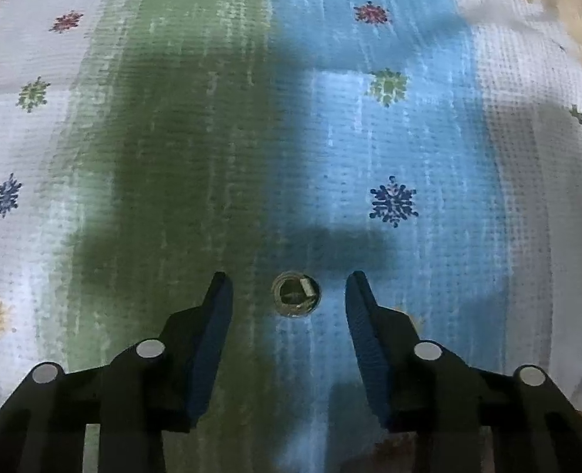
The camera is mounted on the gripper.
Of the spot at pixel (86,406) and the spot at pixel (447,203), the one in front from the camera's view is the spot at pixel (86,406).
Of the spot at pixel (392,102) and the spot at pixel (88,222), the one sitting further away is the spot at pixel (392,102).
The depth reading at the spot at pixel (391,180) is 6.3 inches.
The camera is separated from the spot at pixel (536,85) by 6.8 inches.
